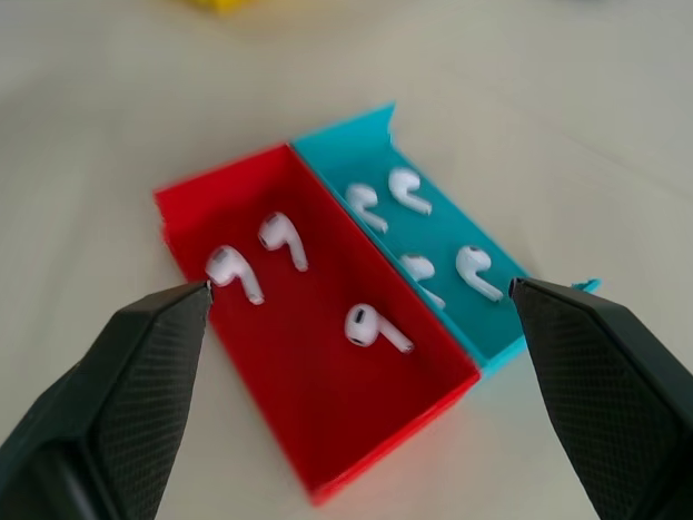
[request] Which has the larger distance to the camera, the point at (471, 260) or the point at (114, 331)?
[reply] point at (471, 260)
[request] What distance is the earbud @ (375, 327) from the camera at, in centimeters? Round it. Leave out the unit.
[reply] 21
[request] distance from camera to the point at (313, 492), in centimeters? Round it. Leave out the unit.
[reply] 17
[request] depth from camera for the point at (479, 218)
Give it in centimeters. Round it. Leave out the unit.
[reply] 27
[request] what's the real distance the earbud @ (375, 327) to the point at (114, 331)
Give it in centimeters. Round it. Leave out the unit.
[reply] 15
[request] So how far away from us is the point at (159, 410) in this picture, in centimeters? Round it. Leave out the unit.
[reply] 7
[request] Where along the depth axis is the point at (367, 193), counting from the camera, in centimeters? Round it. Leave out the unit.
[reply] 25
